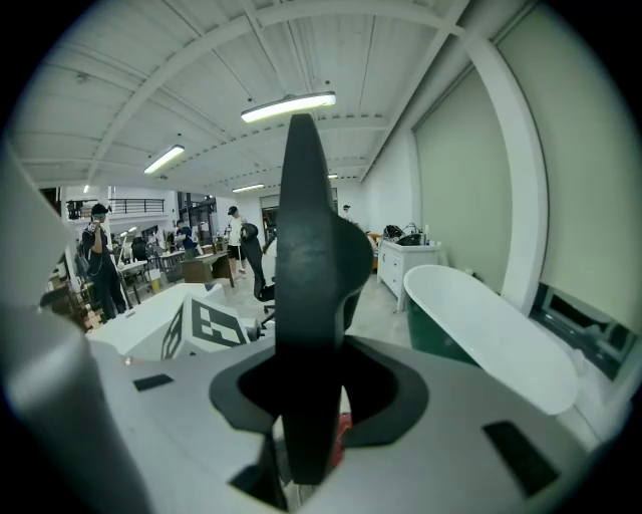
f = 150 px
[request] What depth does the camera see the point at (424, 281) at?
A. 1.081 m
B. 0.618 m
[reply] A
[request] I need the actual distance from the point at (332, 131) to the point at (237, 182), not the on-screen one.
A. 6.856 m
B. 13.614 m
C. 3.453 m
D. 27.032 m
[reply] C
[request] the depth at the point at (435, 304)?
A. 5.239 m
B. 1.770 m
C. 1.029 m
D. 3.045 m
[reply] C
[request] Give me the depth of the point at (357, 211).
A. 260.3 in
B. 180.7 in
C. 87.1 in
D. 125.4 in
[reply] B
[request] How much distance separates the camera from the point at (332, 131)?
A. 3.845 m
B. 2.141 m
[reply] B
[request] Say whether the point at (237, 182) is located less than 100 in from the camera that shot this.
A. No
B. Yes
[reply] A
